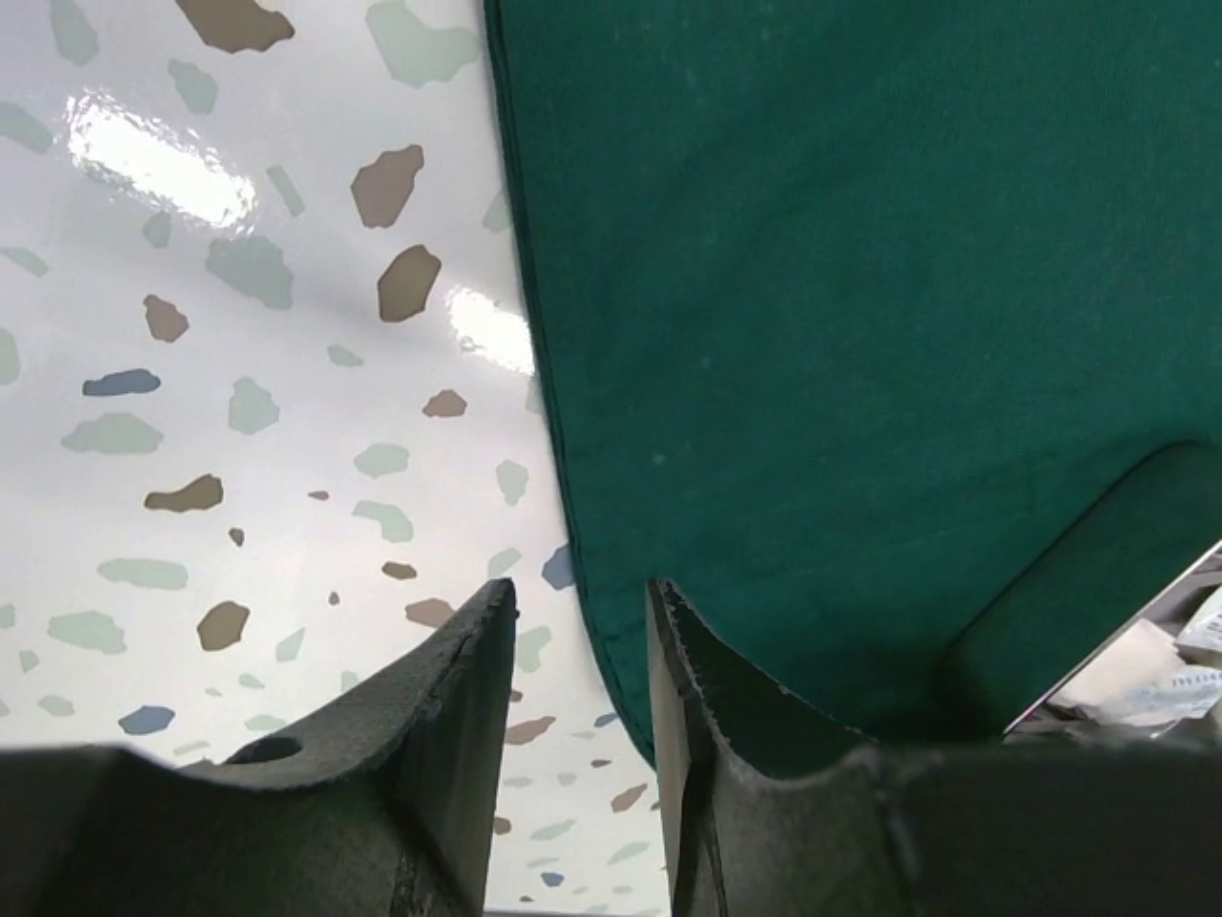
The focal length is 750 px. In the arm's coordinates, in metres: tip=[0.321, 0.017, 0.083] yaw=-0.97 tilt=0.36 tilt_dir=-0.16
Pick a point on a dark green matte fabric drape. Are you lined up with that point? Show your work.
Dark green matte fabric drape: pixel (871, 262)
Spot straight below the gripper: (526, 416)
Error right in the image ≈ 0.098 m
Error up in the image ≈ 0.037 m
Image right, in the arm's axes = (cos(yaw), sin(yaw)) = (cos(-0.97), sin(-0.97)) = (0.565, -0.825)
Image up, in the arm's axes = (-sin(yaw), cos(yaw)) = (0.825, 0.565)
Move = error right × image right + error up × image up = 0.098 × (0.565, -0.825) + 0.037 × (0.825, 0.565) = (0.086, -0.060) m
Target = tip + move = (0.321, 0.017) + (0.086, -0.060) = (0.407, -0.043) m
Distance to move = √(0.086² + (-0.060)²) = 0.105 m
Lined up (within 0.02 m)? 0.105 ≥ 0.02, so no
